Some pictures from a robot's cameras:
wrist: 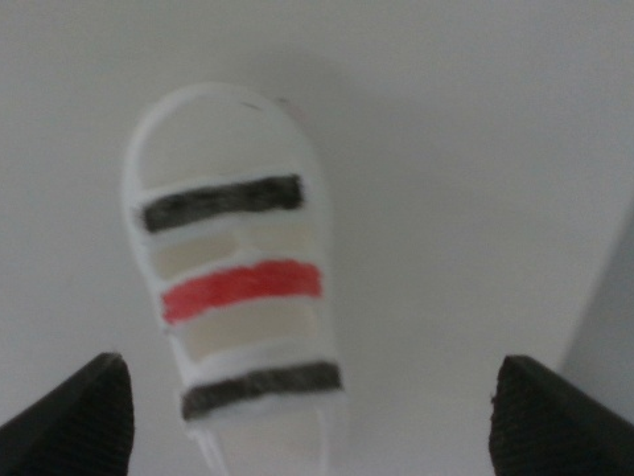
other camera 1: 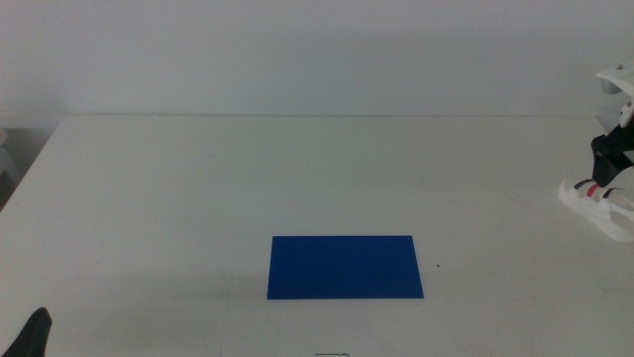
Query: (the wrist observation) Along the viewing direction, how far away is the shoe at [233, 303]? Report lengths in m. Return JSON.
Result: {"result_m": 0.148}
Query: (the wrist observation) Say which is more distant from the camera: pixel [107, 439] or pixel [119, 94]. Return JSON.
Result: {"result": "pixel [119, 94]"}
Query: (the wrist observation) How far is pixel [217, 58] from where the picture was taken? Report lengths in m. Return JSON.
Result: {"result_m": 0.173}
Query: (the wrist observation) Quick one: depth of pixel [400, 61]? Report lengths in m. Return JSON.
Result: {"result_m": 0.184}
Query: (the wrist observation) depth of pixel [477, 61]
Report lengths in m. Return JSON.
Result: {"result_m": 0.190}
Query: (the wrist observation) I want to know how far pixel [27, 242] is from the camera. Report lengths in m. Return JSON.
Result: {"result_m": 0.177}
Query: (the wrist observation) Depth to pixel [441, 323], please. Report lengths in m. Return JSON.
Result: {"result_m": 0.211}
